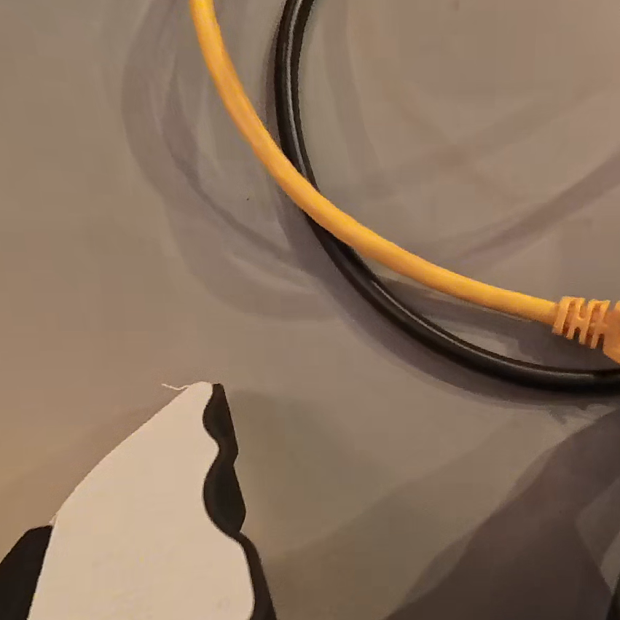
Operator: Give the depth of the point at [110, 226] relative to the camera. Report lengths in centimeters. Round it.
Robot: 17cm
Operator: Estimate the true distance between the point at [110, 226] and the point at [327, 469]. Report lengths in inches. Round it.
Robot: 3in
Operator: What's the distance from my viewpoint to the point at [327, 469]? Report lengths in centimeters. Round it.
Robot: 14cm
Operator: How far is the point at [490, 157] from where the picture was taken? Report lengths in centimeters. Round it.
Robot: 15cm
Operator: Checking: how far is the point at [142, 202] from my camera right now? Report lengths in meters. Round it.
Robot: 0.17m
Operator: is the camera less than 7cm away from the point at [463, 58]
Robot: Nope
